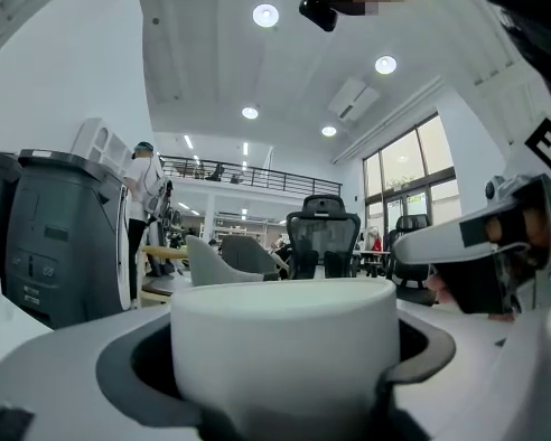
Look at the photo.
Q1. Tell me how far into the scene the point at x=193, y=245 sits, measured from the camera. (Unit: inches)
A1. around 28.1 in

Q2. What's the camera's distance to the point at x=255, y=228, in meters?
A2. around 6.292 m

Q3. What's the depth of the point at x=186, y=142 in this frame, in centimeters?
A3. around 614.7 cm

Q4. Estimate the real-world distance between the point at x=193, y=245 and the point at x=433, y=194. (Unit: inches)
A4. around 190.0 in

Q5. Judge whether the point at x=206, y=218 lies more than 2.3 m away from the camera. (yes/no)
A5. yes

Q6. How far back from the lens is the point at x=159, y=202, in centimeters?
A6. around 135.9 cm

